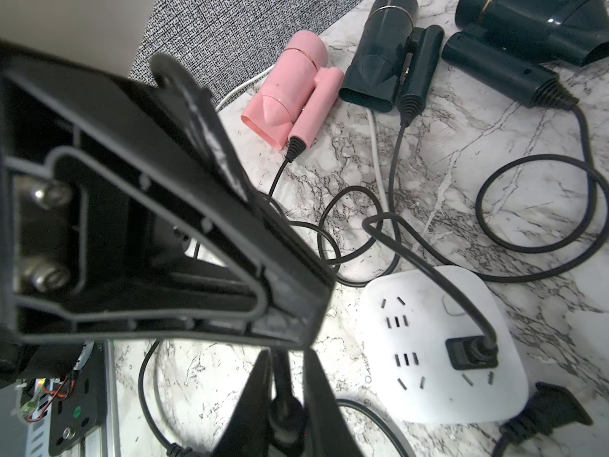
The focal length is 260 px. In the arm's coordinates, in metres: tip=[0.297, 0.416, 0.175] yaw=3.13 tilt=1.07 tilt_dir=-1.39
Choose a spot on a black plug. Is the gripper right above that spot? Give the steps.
Black plug: at (553, 408)
Spot straight below the gripper: (351, 386)
Offset right in the picture ≈ 0.126 m
Offset up in the picture ≈ -0.013 m
Picture right, in the arm's axes = (cos(yaw), sin(yaw)) = (cos(3.13), sin(3.13)) = (-1.000, 0.012)
Picture up, in the arm's axes = (-sin(yaw), cos(yaw)) = (-0.012, -1.000)
Move = offset right × picture right + offset up × picture up = 0.126 × (-1.000, 0.012) + (-0.013) × (-0.012, -1.000) = (-0.126, 0.015) m
Goal = tip + move = (0.297, 0.416) + (-0.126, 0.015) = (0.171, 0.431) m
Length of the move = √((-0.126)² + 0.015²) = 0.127 m
Lined up (within 0.02 m)? 0.127 ≥ 0.02, so no
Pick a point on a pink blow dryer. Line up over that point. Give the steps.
Pink blow dryer: at (287, 111)
Spot straight below the gripper: (351, 386)
Offset right in the picture ≈ -0.044 m
Offset up in the picture ≈ 0.305 m
Picture right, in the arm's axes = (cos(yaw), sin(yaw)) = (cos(3.13), sin(3.13)) = (-1.000, 0.012)
Picture up, in the arm's axes = (-sin(yaw), cos(yaw)) = (-0.012, -1.000)
Move = offset right × picture right + offset up × picture up = -0.044 × (-1.000, 0.012) + 0.305 × (-0.012, -1.000) = (0.040, -0.306) m
Goal = tip + move = (0.297, 0.416) + (0.040, -0.306) = (0.337, 0.110) m
Length of the move = √(0.040² + (-0.306)²) = 0.309 m
Lined up before the move (within 0.02 m)? 0.309 ≥ 0.02, so no
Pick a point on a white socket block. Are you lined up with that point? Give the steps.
White socket block: at (411, 316)
Spot straight below the gripper: (351, 386)
Offset right in the picture ≈ 0.057 m
Offset up in the picture ≈ 0.043 m
Picture right, in the arm's axes = (cos(yaw), sin(yaw)) = (cos(3.13), sin(3.13)) = (-1.000, 0.012)
Picture up, in the arm's axes = (-sin(yaw), cos(yaw)) = (-0.012, -1.000)
Move = offset right × picture right + offset up × picture up = 0.057 × (-1.000, 0.012) + 0.043 × (-0.012, -1.000) = (-0.058, -0.042) m
Goal = tip + move = (0.297, 0.416) + (-0.058, -0.042) = (0.239, 0.374) m
Length of the move = √((-0.058)² + (-0.042)²) = 0.072 m
Lined up (within 0.02 m)? 0.072 ≥ 0.02, so no
